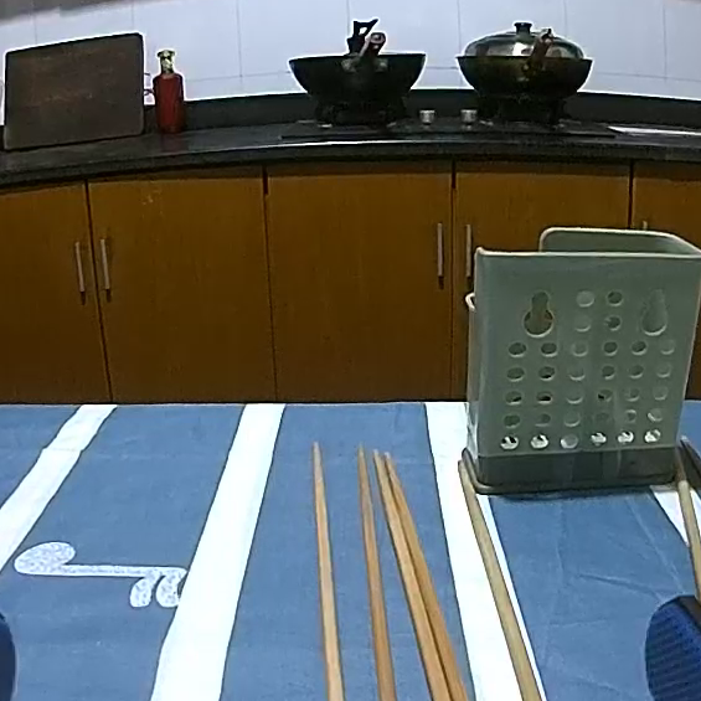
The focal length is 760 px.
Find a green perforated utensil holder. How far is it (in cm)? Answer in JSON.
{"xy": [582, 325], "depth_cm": 40.5}
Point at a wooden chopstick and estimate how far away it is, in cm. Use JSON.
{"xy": [485, 544], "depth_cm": 39.1}
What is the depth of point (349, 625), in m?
0.34
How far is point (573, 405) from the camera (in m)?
0.42
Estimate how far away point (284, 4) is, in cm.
188.1
